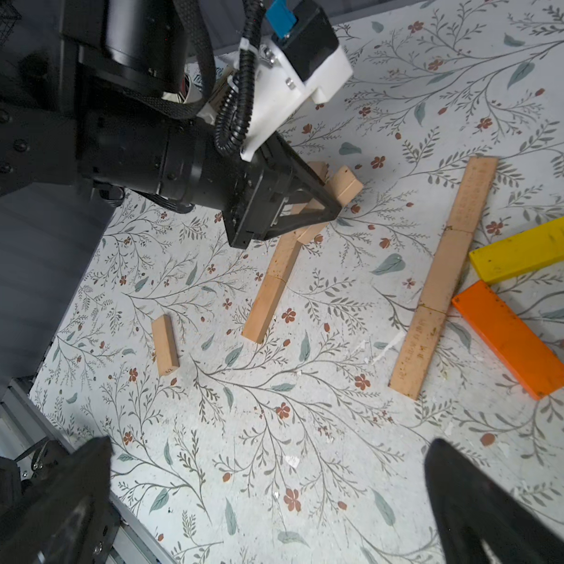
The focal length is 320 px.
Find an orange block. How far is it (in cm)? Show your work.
Location: (533, 363)
Endpoints: (496, 354), (527, 326)
Apparent size = √((527 − 496)² + (354 − 326)²) = 42 px
Actual size ≈ 3.1 cm
Distance = focal length × actual size / apparent size = 320 × 3.1 / 42 = 23.6 cm
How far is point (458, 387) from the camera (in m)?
0.268
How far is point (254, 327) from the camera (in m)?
0.375
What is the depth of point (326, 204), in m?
0.274
